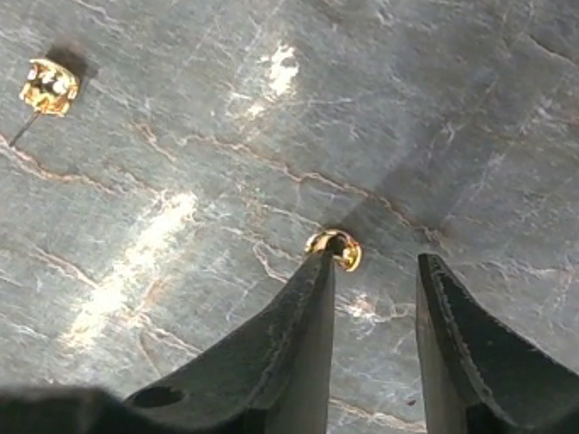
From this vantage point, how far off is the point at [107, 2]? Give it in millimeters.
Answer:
128 millimeters
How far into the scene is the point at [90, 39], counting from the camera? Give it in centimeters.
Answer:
13.3 centimeters
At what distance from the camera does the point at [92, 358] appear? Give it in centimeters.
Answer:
19.5 centimeters
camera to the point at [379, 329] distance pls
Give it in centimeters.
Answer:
17.2 centimeters
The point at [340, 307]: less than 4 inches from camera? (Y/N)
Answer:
N
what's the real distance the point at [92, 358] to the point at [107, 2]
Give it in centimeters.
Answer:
10.6 centimeters
